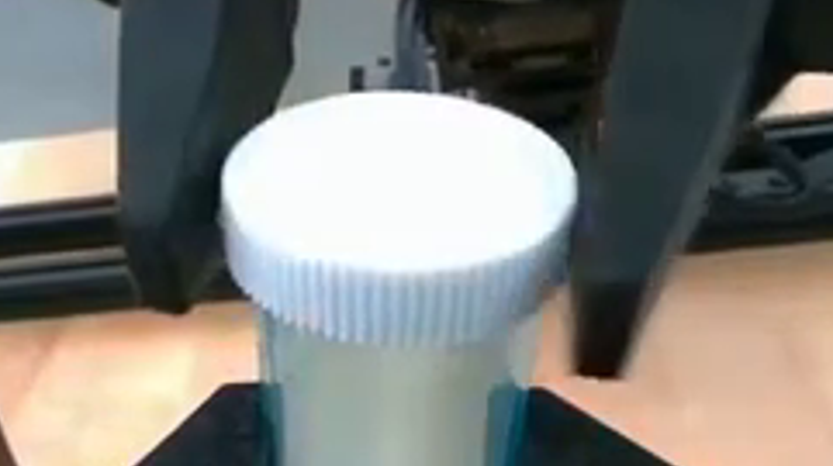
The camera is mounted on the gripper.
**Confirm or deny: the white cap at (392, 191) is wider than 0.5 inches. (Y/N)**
Y

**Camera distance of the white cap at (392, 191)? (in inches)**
3.1 inches

